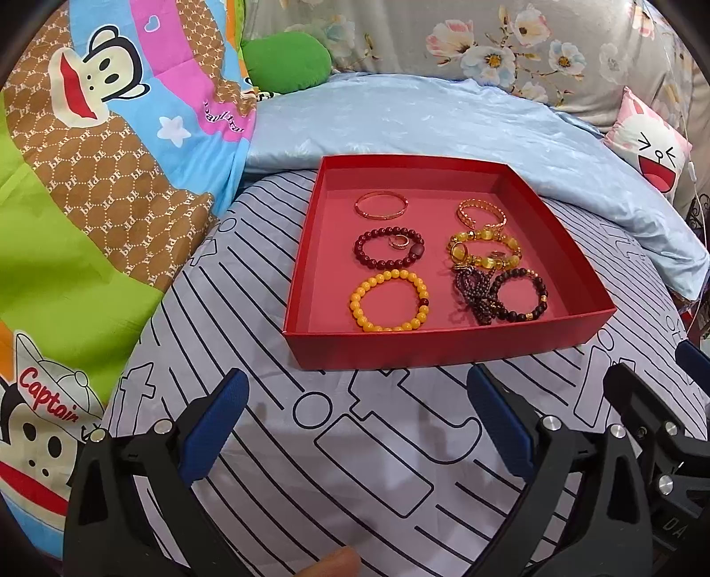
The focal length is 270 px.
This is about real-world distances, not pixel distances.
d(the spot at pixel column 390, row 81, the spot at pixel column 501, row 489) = 105.0 cm.
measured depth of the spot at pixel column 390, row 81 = 74.3 cm.
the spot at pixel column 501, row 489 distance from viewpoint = 11.7 cm.
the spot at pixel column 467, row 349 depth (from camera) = 15.7 cm.
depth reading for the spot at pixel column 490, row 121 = 47.4 cm.
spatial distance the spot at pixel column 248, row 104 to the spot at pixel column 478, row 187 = 50.2 cm.
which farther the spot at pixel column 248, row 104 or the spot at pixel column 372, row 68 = The spot at pixel column 372, row 68.
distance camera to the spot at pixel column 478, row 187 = 31.8 cm.
